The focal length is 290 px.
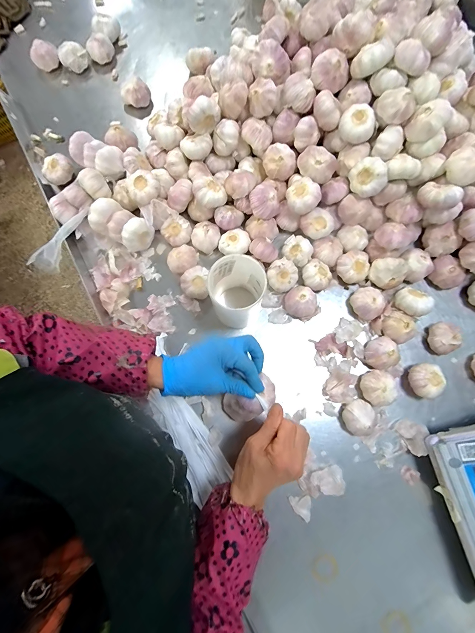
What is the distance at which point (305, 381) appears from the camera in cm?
51.7

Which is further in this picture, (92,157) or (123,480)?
(92,157)

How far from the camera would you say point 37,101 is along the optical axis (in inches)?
25.24

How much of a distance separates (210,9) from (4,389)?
94.4 centimetres

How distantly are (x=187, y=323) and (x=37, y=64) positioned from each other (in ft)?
2.319

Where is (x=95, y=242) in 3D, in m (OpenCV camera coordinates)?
(-0.293, -0.152, 0.587)

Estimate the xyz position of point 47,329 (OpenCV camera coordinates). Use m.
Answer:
(-0.239, 0.016, 0.359)

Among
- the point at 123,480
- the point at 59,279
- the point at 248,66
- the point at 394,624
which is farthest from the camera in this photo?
the point at 59,279

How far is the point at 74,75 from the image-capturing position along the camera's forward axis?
66.8cm

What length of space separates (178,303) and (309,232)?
0.280 metres

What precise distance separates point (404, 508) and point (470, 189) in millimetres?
565

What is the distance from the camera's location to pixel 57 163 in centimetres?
57.5

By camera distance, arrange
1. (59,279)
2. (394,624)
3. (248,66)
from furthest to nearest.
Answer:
(59,279) → (248,66) → (394,624)

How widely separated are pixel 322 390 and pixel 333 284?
7.89 inches

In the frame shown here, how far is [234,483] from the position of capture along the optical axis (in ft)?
1.234

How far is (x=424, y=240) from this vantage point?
54.6 cm

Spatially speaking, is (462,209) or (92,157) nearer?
(462,209)

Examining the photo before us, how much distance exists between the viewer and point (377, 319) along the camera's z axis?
1.684 ft

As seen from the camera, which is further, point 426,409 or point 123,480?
point 426,409

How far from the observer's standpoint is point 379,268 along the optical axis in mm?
519

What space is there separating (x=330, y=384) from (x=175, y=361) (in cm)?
28.7

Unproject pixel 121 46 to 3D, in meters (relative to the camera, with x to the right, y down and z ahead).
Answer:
(-0.273, -0.636, 0.672)

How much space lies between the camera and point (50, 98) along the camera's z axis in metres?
0.654
